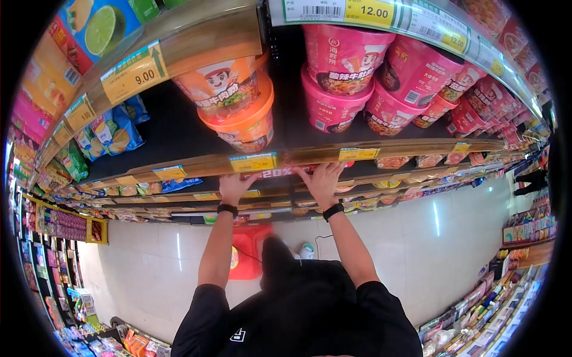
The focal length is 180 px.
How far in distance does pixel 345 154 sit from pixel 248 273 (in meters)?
0.917

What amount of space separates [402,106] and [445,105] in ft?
0.434

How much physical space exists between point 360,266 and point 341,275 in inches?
7.18

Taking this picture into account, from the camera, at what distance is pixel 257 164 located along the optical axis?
345 mm

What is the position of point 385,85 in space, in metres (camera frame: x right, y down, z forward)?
(0.154, -0.135, 0.223)

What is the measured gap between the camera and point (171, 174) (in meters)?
0.350

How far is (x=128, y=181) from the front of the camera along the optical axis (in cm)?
40.3

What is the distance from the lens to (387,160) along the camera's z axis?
51.8cm

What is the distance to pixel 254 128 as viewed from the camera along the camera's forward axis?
252mm

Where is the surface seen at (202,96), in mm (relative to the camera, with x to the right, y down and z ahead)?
(-88, -84, 169)

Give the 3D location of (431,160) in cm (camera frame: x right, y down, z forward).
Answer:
(54.5, -5.2, 51.2)

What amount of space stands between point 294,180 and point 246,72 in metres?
0.428

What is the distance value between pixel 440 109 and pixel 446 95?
0.044 m

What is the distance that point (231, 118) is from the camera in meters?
0.221

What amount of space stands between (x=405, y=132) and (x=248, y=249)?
3.061 feet

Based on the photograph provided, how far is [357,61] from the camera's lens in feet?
0.527

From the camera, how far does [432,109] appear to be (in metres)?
0.253

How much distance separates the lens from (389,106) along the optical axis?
0.242 metres
